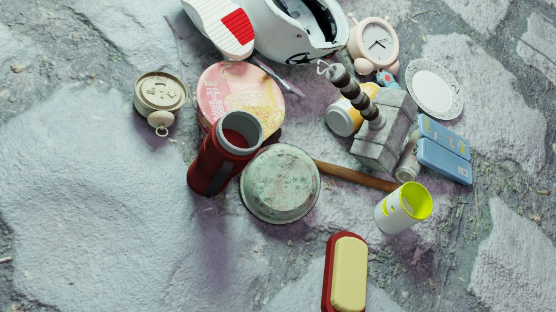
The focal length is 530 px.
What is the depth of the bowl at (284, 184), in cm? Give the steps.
Opposite edges: (280, 143), (280, 224)
Physical span ≈ 15.6 cm
Span in the image = 224 - 143 = 81 px
Distance from the camera = focal length * physical span / span in the image = 530 * 15.6 / 81 = 102.1 cm
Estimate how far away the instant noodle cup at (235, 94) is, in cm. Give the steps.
Opposite edges: (196, 101), (284, 101)
Physical span ≈ 17.5 cm
Span in the image = 284 - 196 = 88 px
Distance from the camera = focal length * physical span / span in the image = 530 * 17.5 / 88 = 105.4 cm
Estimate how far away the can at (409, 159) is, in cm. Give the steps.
Opposite edges: (419, 132), (398, 181)
Physical span ≈ 12.6 cm
Span in the image = sqrt((419 - 398)^2 + (181 - 132)^2) = 53 px
Distance from the camera = focal length * physical span / span in the image = 530 * 12.6 / 53 = 126.0 cm
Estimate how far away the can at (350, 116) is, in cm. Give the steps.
Opposite edges: (326, 124), (379, 87)
Physical span ≈ 14.7 cm
Span in the image = sqrt((379 - 326)^2 + (124 - 87)^2) = 65 px
Distance from the camera = focal length * physical span / span in the image = 530 * 14.7 / 65 = 119.9 cm
